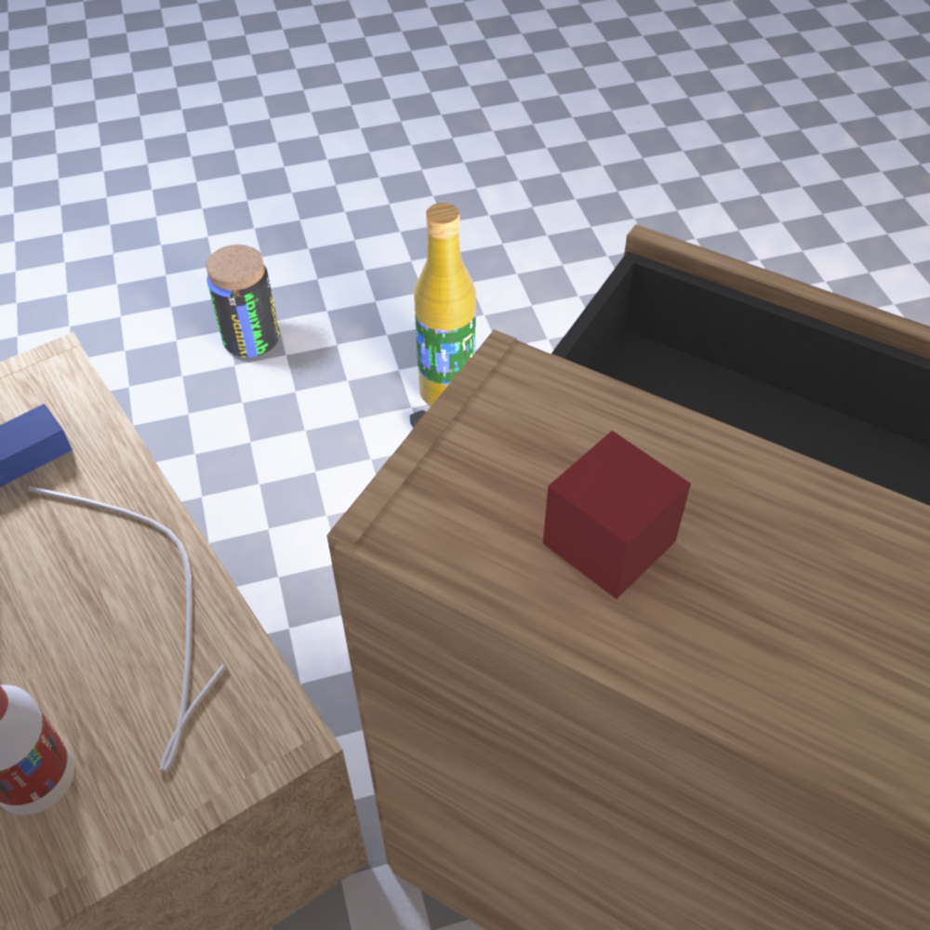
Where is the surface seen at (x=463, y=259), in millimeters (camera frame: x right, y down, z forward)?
(-2, -245, 1262)

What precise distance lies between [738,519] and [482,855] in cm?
31.1

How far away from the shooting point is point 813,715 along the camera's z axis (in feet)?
1.379

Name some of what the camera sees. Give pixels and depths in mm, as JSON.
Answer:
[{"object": "jar", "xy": [242, 300], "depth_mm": 1091}, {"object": "bottle", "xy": [443, 305], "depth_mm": 1000}]

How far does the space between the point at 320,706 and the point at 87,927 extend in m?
0.308

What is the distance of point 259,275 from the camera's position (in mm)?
1087

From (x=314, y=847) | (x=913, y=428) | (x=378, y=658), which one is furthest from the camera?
(x=314, y=847)

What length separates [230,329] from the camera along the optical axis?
3.688 feet

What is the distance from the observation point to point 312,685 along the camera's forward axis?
0.913 metres

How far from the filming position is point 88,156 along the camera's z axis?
139.4 centimetres

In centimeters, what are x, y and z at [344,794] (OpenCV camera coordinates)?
(-8.0, 21.8, 70.4)

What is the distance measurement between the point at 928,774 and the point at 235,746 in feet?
1.348

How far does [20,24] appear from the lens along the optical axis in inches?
63.17

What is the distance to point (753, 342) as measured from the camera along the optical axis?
0.627 m

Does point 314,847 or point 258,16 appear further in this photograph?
point 258,16

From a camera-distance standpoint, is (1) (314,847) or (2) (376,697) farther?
(1) (314,847)

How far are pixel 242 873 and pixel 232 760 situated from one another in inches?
3.70

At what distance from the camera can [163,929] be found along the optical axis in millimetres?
678
